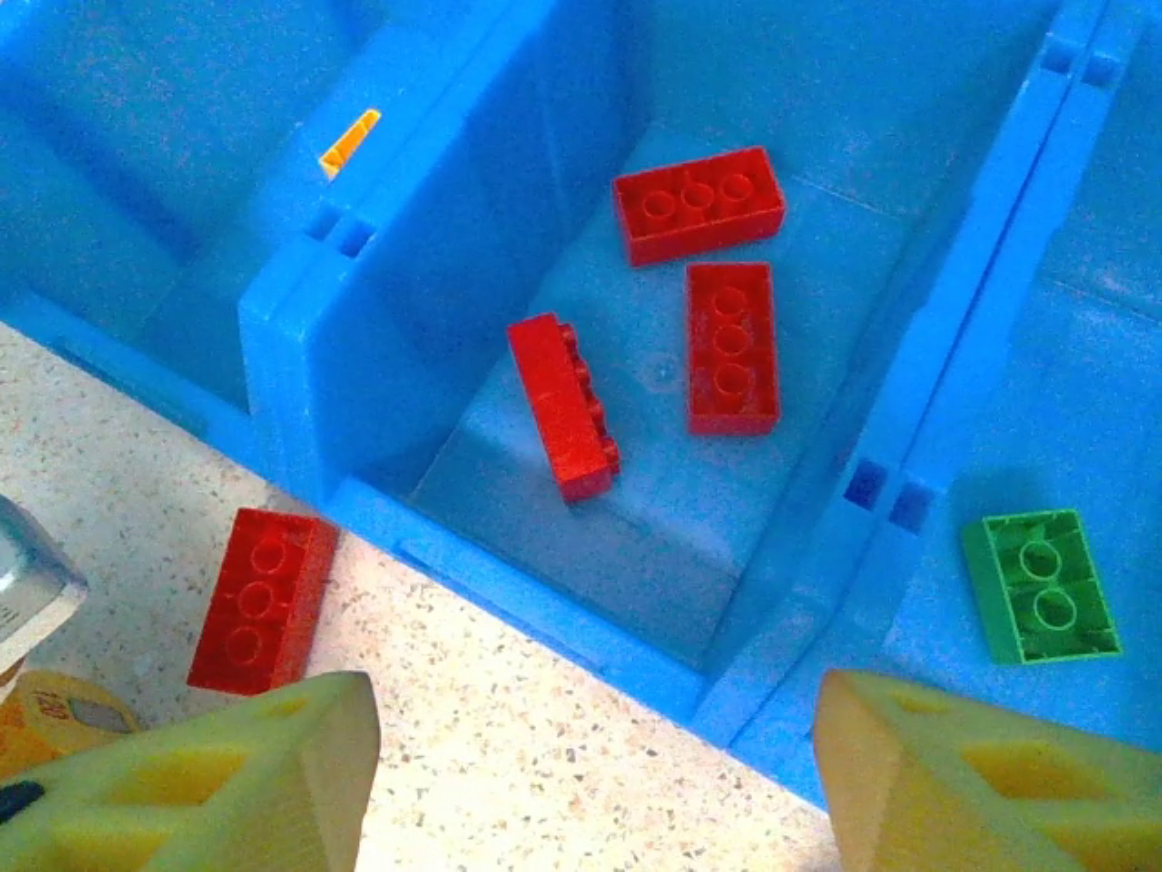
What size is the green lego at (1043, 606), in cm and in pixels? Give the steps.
Physical size ≈ 4.9 cm
Edge pixels: (1021, 512), (1056, 662)
Size in pixels = √((1056 - 1021)² + (662 - 512)²) = 154 px
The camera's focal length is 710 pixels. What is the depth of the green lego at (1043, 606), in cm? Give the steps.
Distance from the camera = focal length × physical size / size in pixels = 710 × 4.9 / 154 = 22.6 cm
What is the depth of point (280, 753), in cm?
6.8
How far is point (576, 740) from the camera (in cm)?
24.9
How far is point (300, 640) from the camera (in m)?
0.256
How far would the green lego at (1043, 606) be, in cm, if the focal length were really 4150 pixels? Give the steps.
Distance from the camera = focal length × physical size / size in pixels = 4150 × 4.9 / 154 = 132.0 cm
